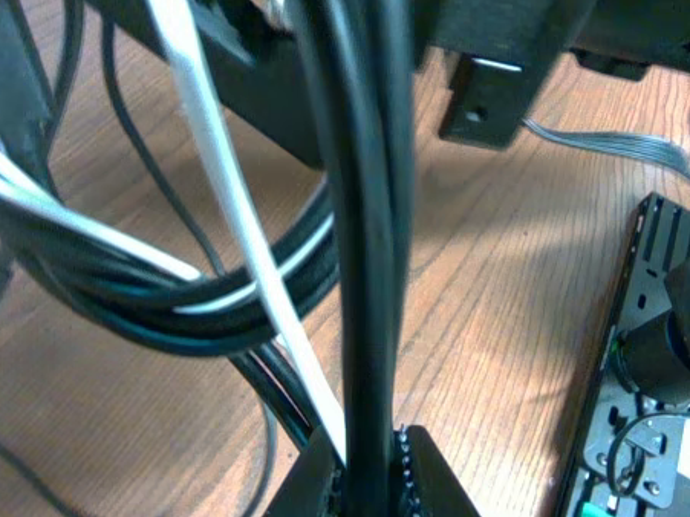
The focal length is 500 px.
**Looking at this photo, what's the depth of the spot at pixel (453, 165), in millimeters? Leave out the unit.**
496

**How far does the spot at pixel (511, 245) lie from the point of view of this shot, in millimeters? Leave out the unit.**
458

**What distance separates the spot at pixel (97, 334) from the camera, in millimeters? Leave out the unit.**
364

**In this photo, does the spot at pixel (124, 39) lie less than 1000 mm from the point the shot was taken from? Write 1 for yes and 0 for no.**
1

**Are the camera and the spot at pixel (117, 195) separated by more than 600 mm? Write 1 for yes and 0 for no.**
0

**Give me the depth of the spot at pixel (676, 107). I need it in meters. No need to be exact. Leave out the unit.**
0.60

